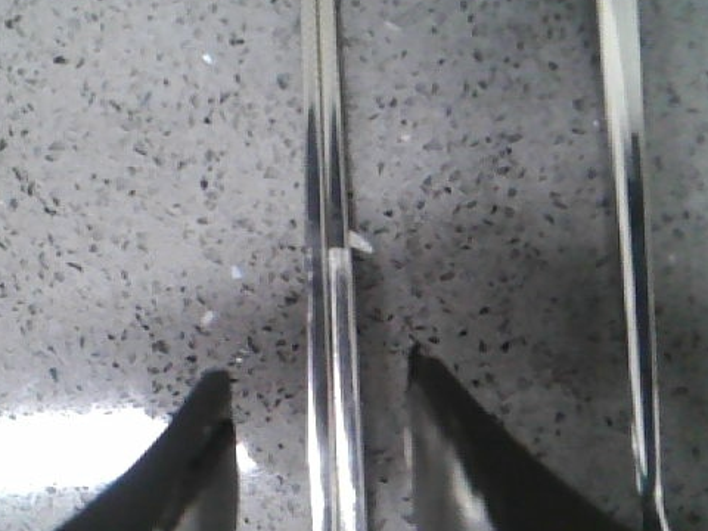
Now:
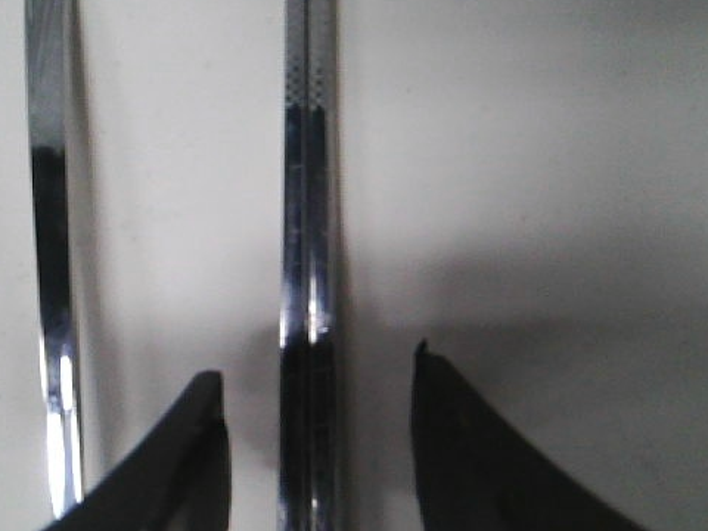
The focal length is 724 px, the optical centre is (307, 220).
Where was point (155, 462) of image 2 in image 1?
on the gripper
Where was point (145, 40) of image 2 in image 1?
out of view
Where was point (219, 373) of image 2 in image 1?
on the gripper
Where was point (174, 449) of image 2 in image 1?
on the gripper
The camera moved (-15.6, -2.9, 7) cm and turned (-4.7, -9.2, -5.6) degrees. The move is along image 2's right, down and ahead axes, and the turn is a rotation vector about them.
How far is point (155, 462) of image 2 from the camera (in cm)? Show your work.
Match in image 1: it moves with the camera, so can't triangulate
Estimated depth ≈ 8.5 cm
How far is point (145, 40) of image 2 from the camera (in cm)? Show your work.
Match in image 1: out of view, so can't triangulate
Estimated depth ≈ 13.6 cm
